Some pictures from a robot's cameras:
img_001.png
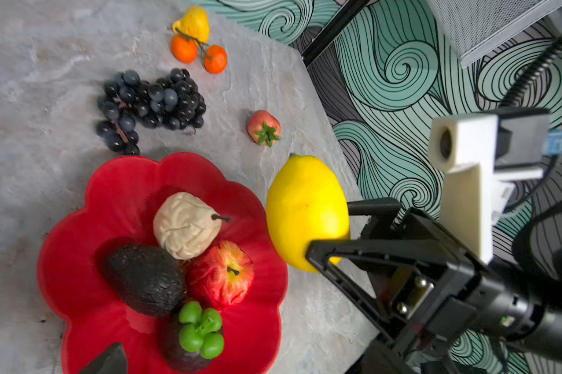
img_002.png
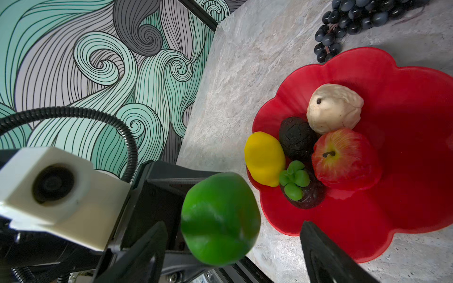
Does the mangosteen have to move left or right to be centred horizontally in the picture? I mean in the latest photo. Left.
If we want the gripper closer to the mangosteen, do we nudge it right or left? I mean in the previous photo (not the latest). Left.
